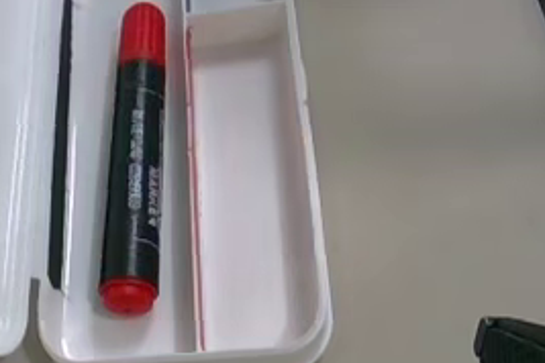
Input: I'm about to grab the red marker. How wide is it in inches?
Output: 0.7 inches
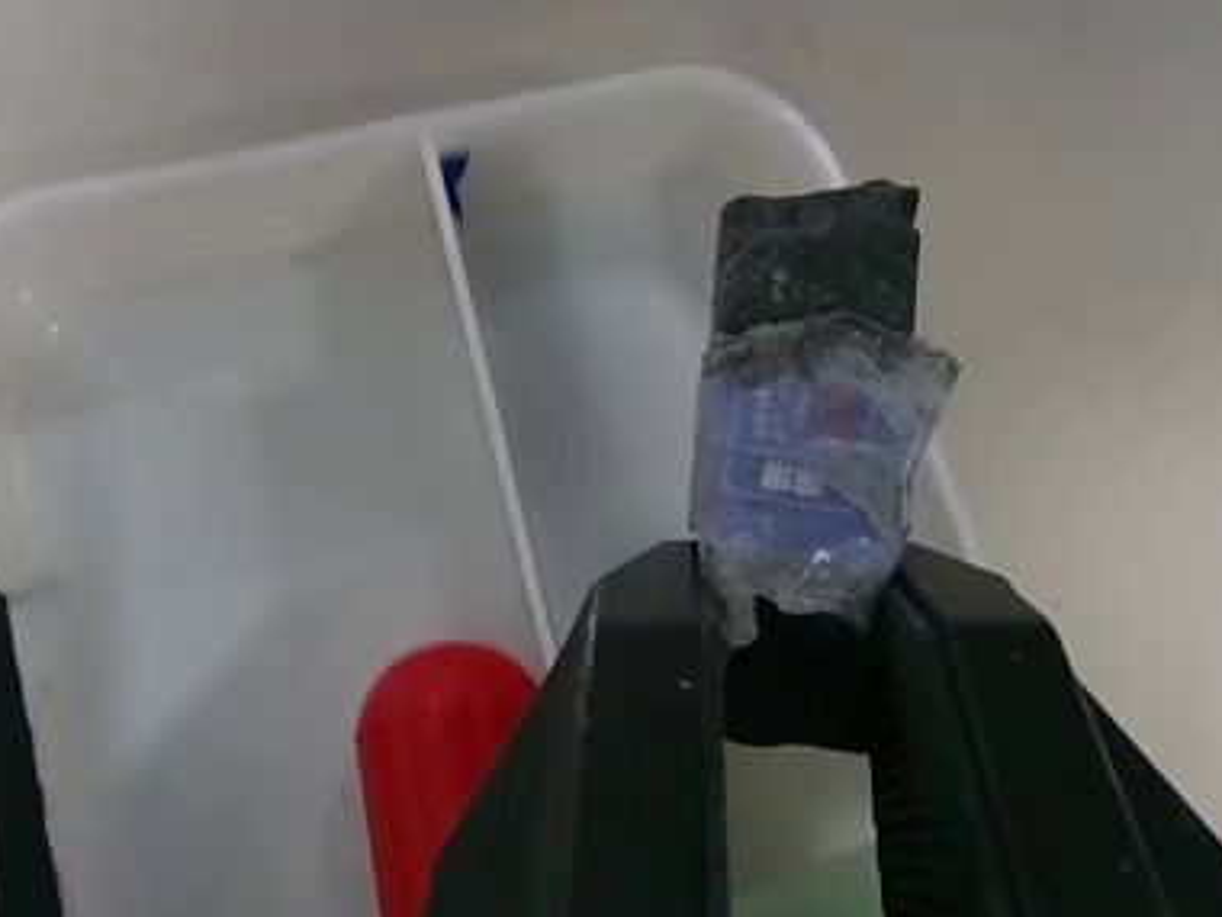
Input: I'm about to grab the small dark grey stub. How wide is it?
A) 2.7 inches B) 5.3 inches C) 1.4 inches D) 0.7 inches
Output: D)
